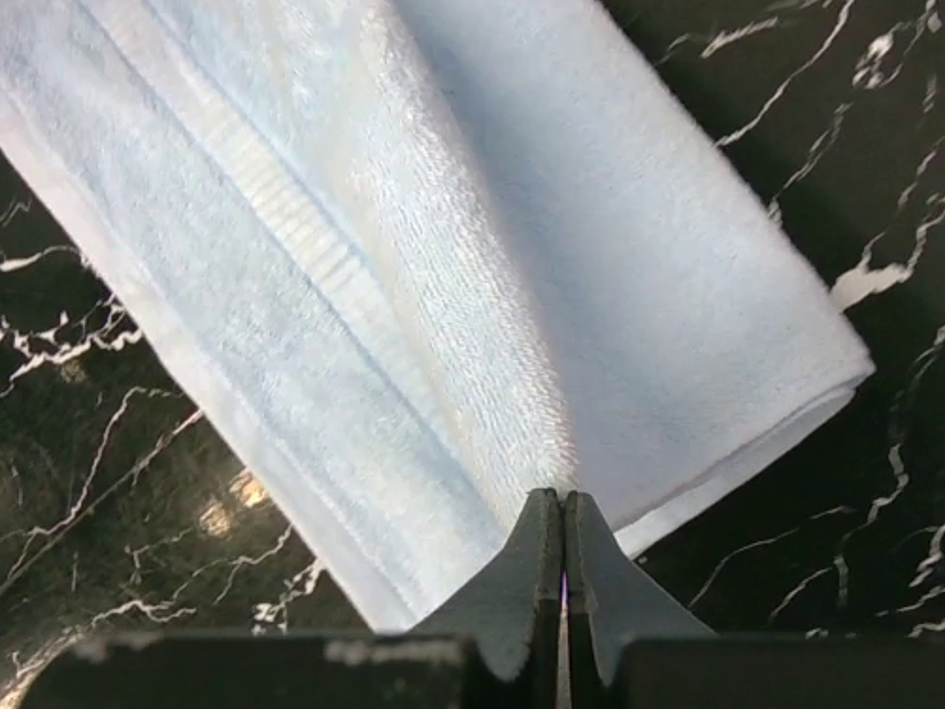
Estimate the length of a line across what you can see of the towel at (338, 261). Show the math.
Physical size ≈ 20.5 cm
Endpoints: (182, 383), (624, 40)
Size in the image = √((624 − 182)² + (383 − 40)²) = 559 px
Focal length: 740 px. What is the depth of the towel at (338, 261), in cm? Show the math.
Depth = focal length × physical size ÷ size in the image = 740 × 20.5 ÷ 559 = 27.1 cm
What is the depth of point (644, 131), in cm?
25.0
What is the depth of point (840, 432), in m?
0.248
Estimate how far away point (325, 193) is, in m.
0.262
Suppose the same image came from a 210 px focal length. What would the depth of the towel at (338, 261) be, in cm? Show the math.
Depth = focal length × physical size ÷ size in the image = 210 × 20.5 ÷ 559 = 7.7 cm
